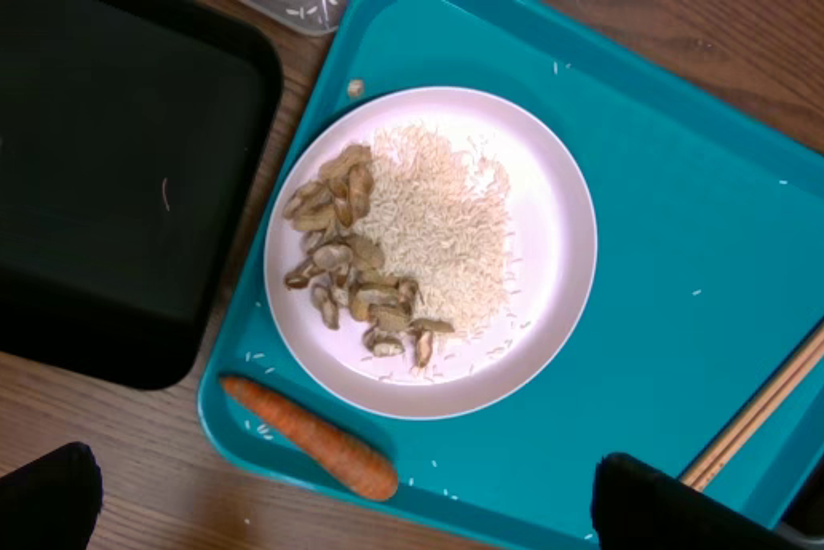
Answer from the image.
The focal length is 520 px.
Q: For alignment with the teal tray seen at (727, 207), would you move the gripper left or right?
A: Right for the teal tray seen at (727, 207).
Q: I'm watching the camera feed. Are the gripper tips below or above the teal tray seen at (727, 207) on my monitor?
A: In the picture, the gripper tips are below the teal tray seen at (727, 207).
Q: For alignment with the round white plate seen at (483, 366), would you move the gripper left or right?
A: Right for the round white plate seen at (483, 366).
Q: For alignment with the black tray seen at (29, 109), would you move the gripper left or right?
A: Left for the black tray seen at (29, 109).
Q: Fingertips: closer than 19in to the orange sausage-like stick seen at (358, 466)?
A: Yes
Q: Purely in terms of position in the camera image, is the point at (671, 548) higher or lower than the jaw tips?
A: The point at (671, 548) is lower in the camera image.
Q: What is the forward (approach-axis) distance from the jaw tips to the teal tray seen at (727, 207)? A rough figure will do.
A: I'd say 24cm.
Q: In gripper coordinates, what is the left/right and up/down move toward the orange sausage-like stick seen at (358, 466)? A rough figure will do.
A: You'd move 1cm right and 16cm down.
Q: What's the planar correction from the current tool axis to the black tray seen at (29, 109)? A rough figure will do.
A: In the gripper's own frame, pointing the fingers straight at the black tray seen at (29, 109) calls for a shift of 16cm left and 4cm up.
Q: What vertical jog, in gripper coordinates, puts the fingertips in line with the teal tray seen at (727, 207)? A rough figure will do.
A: The up/down move of the end effector in its own frame that lines it up with the teal tray seen at (727, 207) is 2cm down.
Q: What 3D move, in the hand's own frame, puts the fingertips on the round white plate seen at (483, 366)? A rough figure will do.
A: The gripper should go 8cm right, 11cm down and 20cm forward.
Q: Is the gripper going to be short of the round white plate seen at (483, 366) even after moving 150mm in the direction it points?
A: Yes
